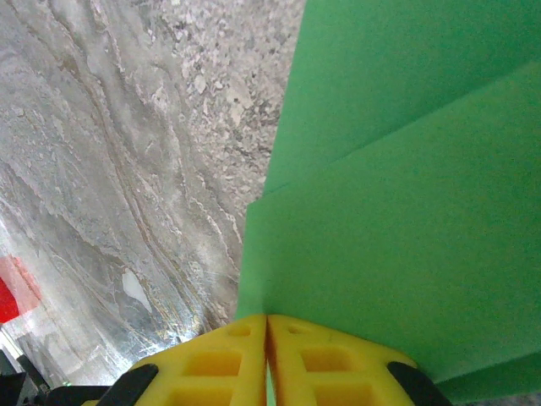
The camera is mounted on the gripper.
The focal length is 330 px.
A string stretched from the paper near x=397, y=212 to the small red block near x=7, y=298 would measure 0.44 metres.
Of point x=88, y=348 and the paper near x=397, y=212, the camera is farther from point x=88, y=348.
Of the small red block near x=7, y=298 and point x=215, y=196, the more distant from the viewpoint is the small red block near x=7, y=298.
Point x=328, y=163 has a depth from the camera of 0.07 metres.
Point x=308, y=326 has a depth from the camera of 0.08 metres.
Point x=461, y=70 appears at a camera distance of 0.05 metres.
